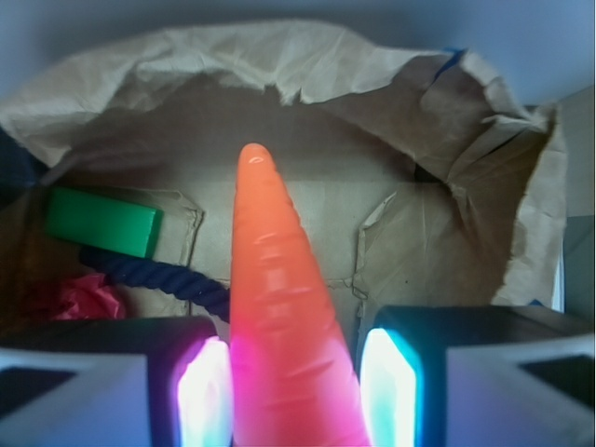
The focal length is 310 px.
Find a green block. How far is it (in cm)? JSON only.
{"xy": [84, 218], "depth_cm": 16.7}
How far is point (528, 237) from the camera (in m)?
0.103
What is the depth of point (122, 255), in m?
0.169
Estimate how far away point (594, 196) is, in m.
0.163
